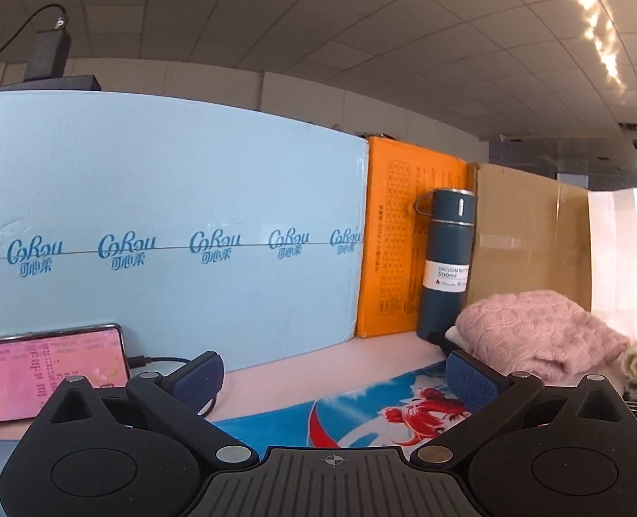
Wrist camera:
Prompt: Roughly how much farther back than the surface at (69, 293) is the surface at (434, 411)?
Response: 5.0 cm

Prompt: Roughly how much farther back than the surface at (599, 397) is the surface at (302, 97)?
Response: 387.1 cm

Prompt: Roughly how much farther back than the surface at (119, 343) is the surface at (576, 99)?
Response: 257.4 cm

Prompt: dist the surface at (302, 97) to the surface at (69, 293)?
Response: 422.4 cm

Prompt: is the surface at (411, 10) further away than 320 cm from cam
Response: nope

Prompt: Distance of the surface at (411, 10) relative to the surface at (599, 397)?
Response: 295.9 cm

